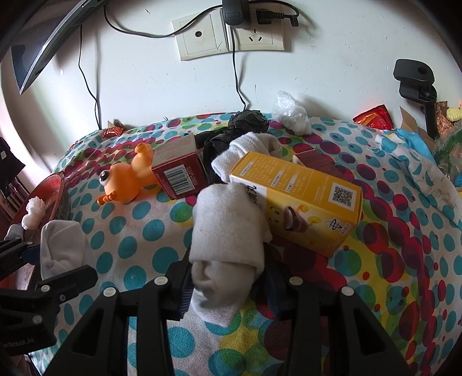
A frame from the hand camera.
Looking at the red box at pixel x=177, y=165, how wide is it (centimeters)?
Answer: About 4.4 centimeters
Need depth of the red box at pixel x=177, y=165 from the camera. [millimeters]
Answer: About 148 millimeters
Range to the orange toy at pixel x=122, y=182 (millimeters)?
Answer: About 158 millimeters
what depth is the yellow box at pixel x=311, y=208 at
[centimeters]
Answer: About 9.1 centimeters
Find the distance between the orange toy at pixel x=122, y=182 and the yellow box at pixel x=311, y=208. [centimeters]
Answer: About 17.0 centimeters
